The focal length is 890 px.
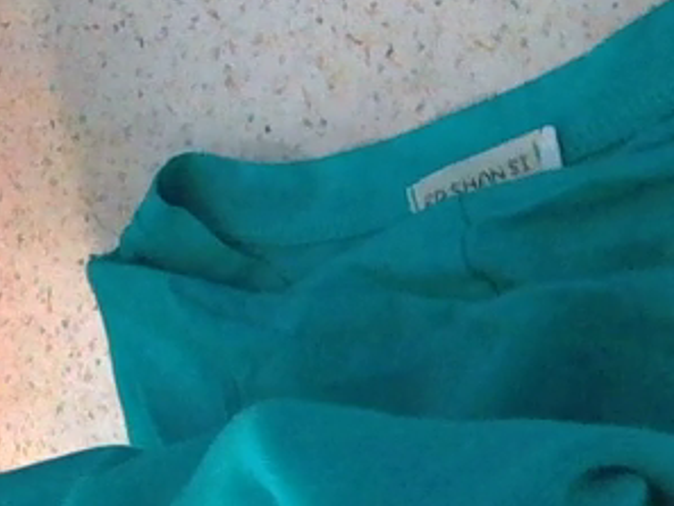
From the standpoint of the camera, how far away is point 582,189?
0.197 meters

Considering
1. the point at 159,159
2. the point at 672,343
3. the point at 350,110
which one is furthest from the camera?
the point at 159,159

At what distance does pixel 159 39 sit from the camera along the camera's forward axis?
0.957 ft

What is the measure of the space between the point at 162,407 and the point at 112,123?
0.328ft

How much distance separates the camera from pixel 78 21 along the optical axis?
1.036 feet

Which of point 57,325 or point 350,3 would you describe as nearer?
point 350,3

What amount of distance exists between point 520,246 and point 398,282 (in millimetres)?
36

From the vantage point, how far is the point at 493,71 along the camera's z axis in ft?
0.724

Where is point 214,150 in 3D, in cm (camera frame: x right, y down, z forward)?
(-3.7, -3.1, 27.7)

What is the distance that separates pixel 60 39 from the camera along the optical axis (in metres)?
0.322

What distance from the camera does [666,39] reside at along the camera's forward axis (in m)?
0.192

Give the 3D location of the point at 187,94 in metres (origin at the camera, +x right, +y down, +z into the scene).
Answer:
(-0.047, -0.050, 0.284)

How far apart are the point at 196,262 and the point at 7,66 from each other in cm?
12.9

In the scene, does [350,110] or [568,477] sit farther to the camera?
[350,110]

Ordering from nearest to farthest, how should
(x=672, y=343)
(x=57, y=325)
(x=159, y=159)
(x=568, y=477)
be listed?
1. (x=568, y=477)
2. (x=672, y=343)
3. (x=159, y=159)
4. (x=57, y=325)

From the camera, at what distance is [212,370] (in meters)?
0.257

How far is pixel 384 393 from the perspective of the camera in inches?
8.83

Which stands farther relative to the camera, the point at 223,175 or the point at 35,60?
the point at 35,60

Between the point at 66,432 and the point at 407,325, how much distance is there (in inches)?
6.12

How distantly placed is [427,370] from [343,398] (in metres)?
0.026

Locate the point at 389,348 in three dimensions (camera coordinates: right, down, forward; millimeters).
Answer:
(14, 24, 226)

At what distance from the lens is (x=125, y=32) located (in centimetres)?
30.1

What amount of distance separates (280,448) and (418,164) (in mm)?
143
